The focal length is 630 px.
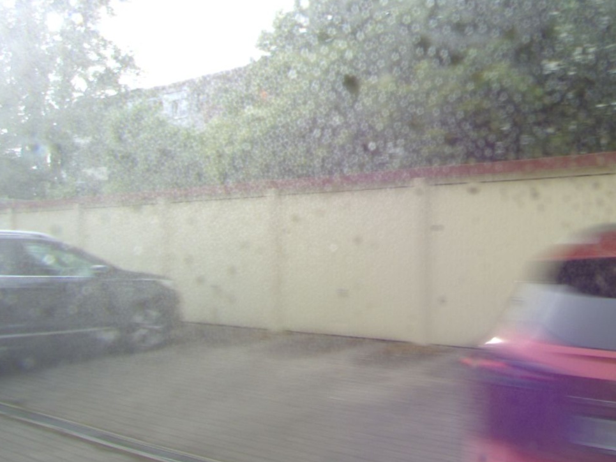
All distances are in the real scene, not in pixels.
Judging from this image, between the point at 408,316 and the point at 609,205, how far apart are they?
3.19 metres

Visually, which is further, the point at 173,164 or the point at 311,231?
the point at 173,164

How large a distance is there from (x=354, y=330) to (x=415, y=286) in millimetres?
1288

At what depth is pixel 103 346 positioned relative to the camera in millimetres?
10012

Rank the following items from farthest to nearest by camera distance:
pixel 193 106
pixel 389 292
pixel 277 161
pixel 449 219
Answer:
pixel 193 106, pixel 277 161, pixel 389 292, pixel 449 219

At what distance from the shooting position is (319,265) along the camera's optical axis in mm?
9963

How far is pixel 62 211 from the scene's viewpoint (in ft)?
49.4

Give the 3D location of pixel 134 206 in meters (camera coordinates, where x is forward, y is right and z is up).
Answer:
(13.27, -3.36, 0.46)

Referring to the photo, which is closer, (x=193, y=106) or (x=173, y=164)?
(x=173, y=164)

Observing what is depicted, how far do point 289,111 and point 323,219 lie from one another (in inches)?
235

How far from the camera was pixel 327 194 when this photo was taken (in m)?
9.87

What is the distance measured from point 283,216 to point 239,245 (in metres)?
1.13

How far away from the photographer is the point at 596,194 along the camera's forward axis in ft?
23.0

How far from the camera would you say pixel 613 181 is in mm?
6899

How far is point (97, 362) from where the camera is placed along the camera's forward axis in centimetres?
868

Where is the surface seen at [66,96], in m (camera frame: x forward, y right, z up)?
(35.17, -12.14, 6.62)

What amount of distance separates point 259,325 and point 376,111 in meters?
5.22

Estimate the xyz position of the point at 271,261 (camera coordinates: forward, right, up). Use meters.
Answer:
(10.54, -0.56, -0.48)

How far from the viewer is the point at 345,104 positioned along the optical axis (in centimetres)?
1403

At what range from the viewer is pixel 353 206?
9509mm

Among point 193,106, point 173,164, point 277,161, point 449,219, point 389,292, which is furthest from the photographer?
point 193,106

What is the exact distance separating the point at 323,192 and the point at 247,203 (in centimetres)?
171

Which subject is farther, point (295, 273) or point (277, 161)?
point (277, 161)
